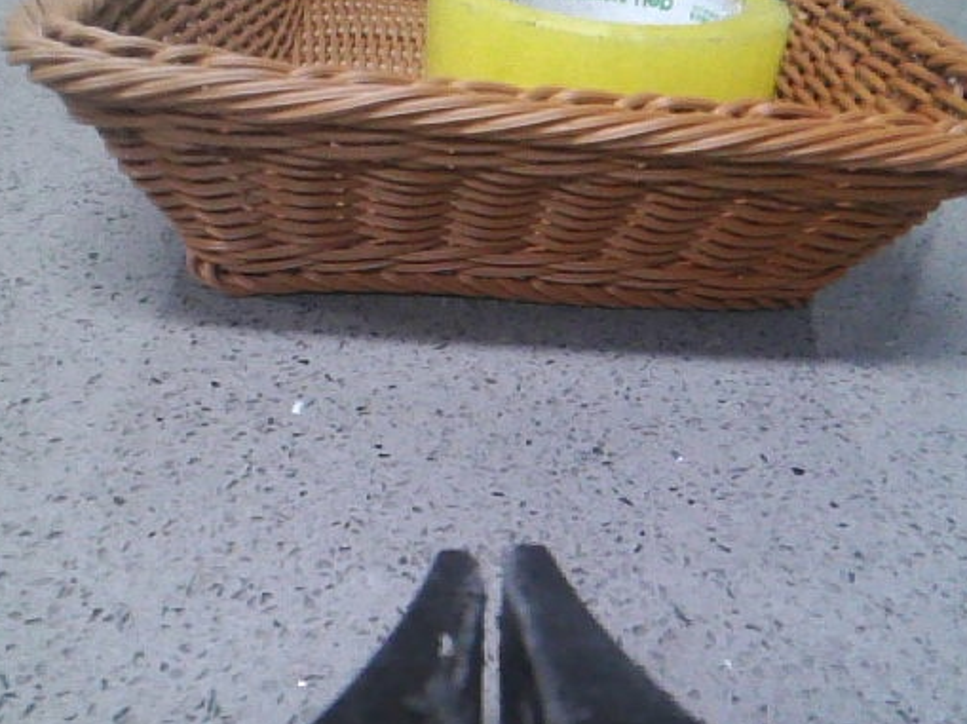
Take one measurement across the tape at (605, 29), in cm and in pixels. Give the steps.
Actual size ≈ 10.5 cm
Edge pixels: (427, 19), (785, 43)
Apparent size = sqrt((785 - 427)^2 + (43 - 19)^2) = 359 px
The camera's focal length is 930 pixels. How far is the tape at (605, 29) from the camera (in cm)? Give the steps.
Distance = focal length * actual size / apparent size = 930 * 10.5 / 359 = 27.2 cm
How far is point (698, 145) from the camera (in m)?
0.195
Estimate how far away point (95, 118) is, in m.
0.197
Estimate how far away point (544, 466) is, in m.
0.204
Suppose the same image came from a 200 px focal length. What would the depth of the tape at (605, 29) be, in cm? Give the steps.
Distance = focal length * actual size / apparent size = 200 * 10.5 / 359 = 5.8 cm
